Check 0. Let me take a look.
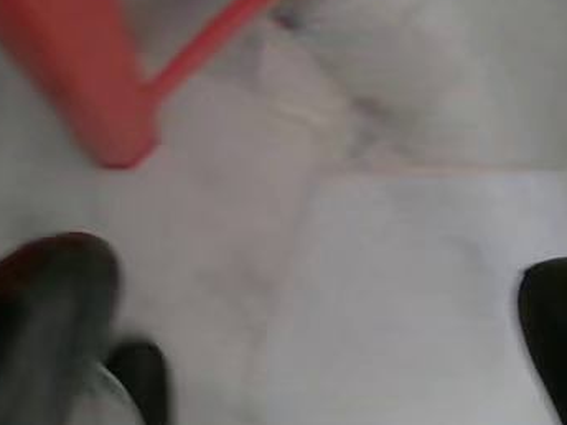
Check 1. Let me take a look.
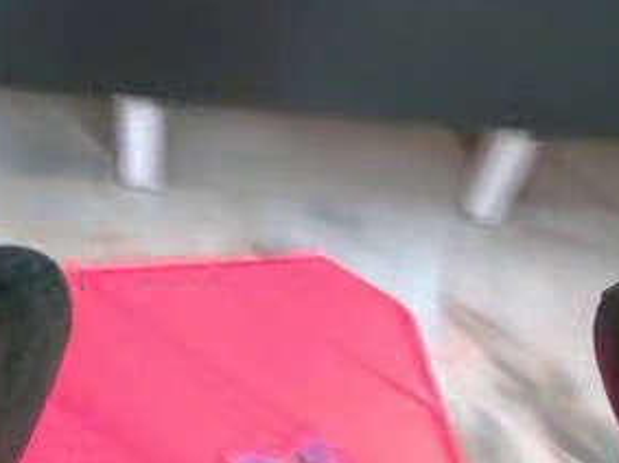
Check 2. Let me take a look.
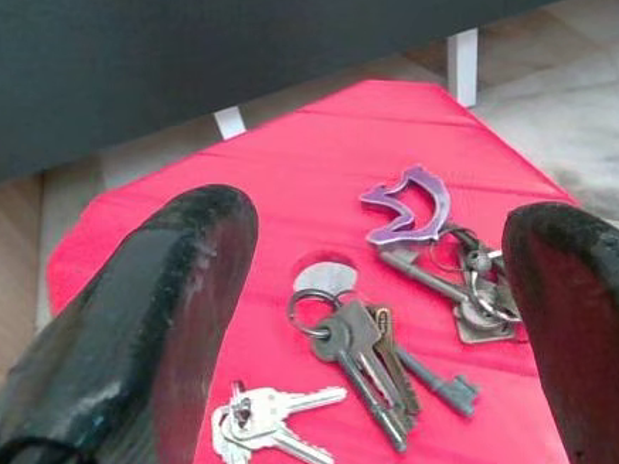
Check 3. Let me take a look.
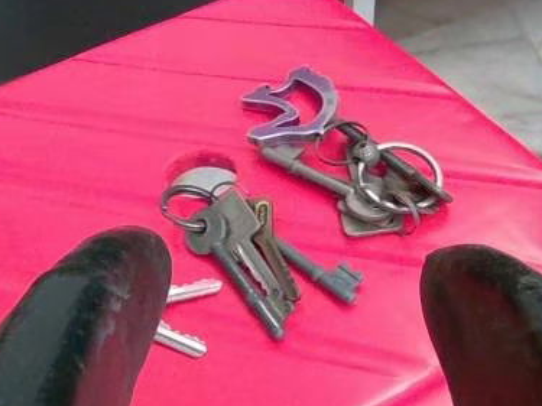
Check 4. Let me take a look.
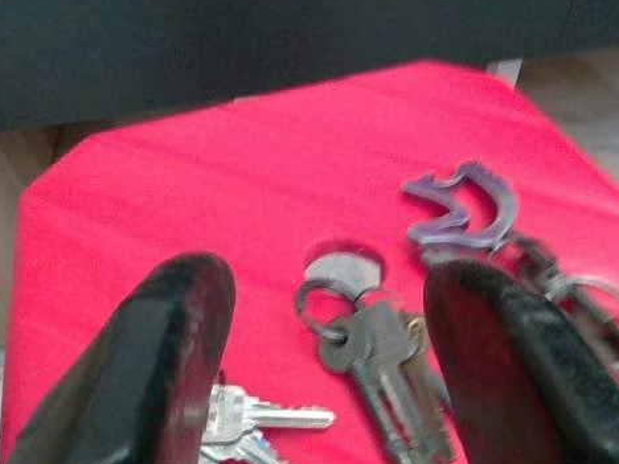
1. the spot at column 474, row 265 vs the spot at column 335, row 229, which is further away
spot at column 335, row 229
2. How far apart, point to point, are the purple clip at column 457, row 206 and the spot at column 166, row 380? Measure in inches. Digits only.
6.9
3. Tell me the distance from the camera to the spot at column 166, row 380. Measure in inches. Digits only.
2.4
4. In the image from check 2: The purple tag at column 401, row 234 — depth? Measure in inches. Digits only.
11.1
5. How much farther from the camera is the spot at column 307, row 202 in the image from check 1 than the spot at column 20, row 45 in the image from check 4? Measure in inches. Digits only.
15.8
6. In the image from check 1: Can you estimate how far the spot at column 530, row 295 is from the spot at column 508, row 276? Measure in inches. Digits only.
1.2
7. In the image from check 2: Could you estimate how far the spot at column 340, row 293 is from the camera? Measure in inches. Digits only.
10.9
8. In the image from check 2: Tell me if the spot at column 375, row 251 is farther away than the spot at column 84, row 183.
no
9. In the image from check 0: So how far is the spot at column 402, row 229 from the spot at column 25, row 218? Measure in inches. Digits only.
15.0
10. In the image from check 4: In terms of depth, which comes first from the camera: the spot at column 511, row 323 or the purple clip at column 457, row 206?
spot at column 511, row 323
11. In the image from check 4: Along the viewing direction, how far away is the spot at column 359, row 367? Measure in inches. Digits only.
6.6
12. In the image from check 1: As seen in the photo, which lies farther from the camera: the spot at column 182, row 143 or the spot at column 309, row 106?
spot at column 182, row 143
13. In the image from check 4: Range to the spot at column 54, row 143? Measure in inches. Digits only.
36.7
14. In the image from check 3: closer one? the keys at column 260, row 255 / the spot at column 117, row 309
spot at column 117, row 309
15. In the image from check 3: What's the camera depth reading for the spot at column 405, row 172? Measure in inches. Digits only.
9.7
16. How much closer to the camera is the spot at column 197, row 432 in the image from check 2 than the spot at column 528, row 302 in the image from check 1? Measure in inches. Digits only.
34.2
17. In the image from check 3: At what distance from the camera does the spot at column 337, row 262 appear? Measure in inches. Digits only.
9.1
